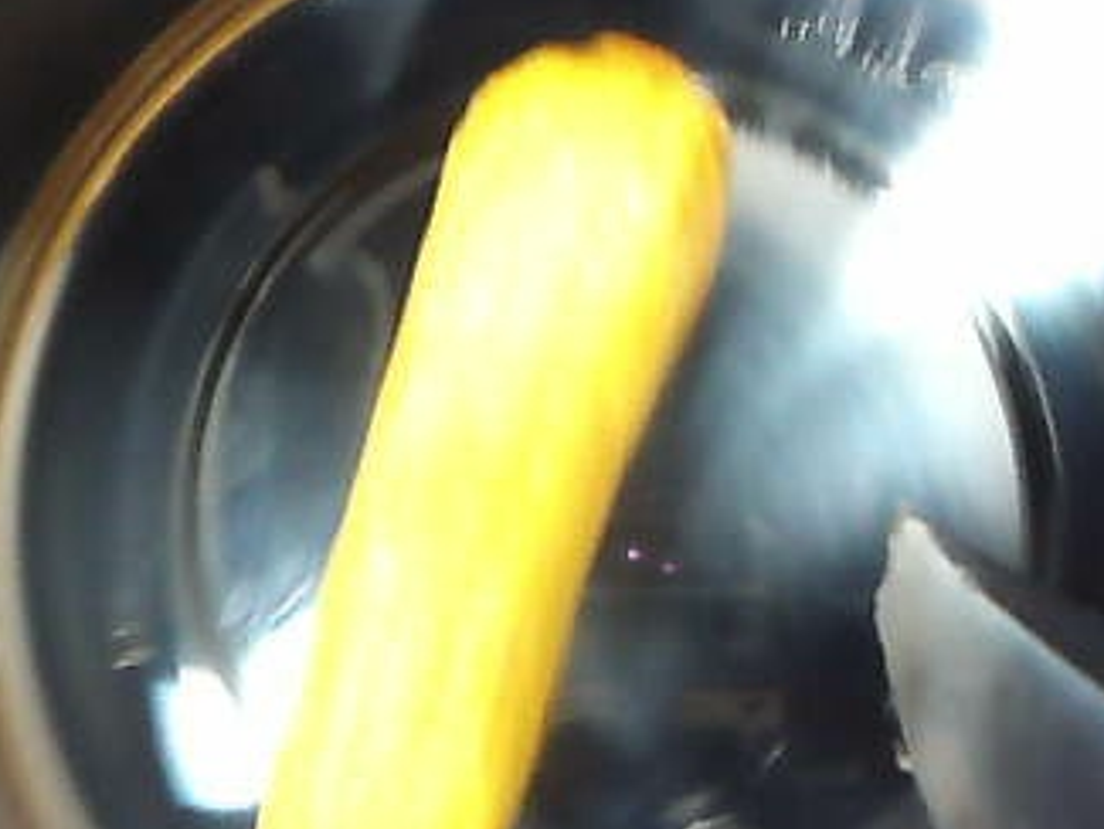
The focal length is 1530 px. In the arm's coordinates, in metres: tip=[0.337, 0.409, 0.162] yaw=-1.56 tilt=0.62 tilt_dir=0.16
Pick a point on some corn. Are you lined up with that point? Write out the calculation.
Corn: pixel (497, 535)
Going straight down, the gripper lands at: (482, 577)
Offset right in the image ~ 0.001 m
Offset up in the image ~ 0.005 m
Image right, in the arm's axes = (cos(yaw), sin(yaw)) = (cos(-1.56), sin(-1.56)) = (0.011, -1.000)
Image up, in the arm's axes = (-sin(yaw), cos(yaw)) = (1.000, 0.011)
Move = offset right * image right + offset up * image up = 0.001 * (0.011, -1.000) + 0.005 * (1.000, 0.011) = (0.005, -0.001) m
Goal = tip + move = (0.337, 0.409) + (0.005, -0.001) = (0.342, 0.408) m
Distance to move = sqrt(0.005**2 + (-0.001)**2) = 0.005 m
Lined up (within 0.02 m)? 0.005 < 0.02, so yes
